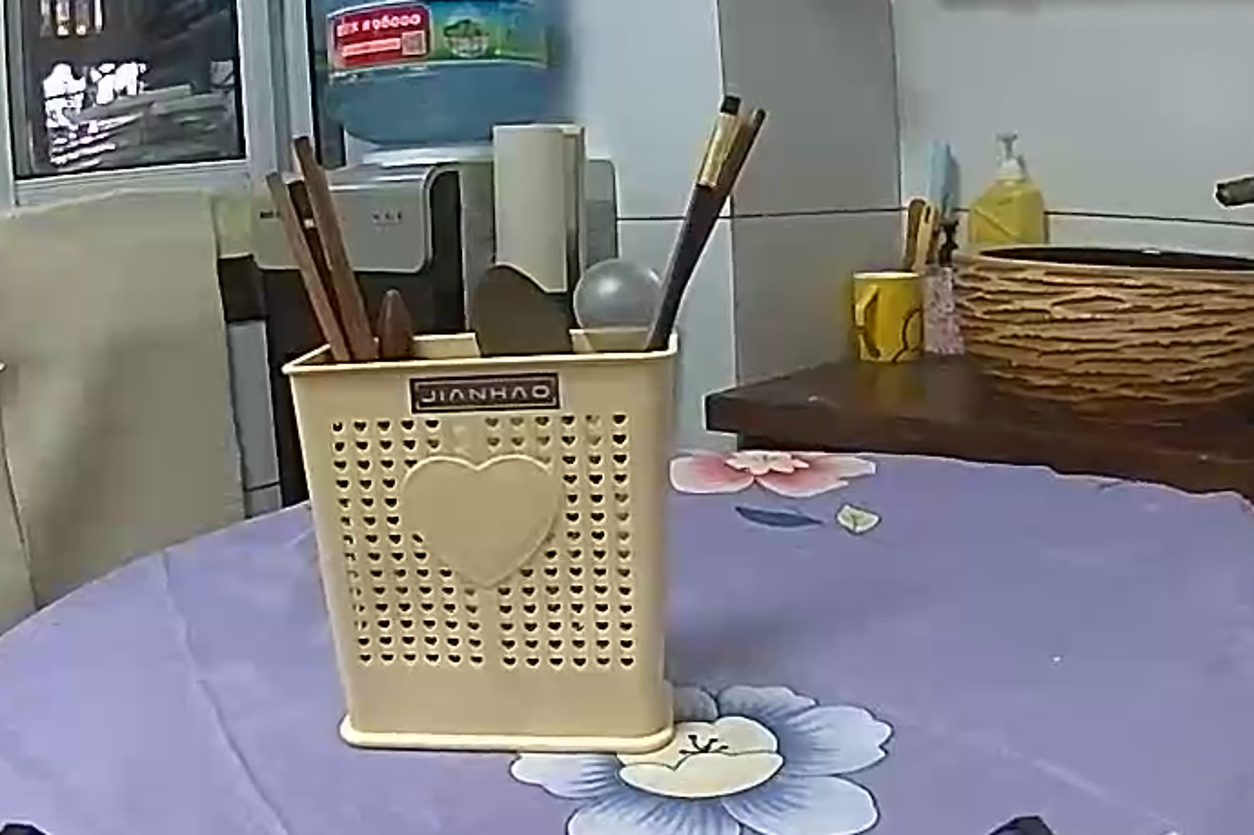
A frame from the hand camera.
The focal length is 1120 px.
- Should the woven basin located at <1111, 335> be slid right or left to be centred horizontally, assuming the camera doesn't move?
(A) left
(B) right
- A
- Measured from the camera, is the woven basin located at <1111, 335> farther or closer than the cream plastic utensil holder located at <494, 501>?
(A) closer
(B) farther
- B
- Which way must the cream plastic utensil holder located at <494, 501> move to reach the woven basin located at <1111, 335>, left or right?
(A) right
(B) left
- A
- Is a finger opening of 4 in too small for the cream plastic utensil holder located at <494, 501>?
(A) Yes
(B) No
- A
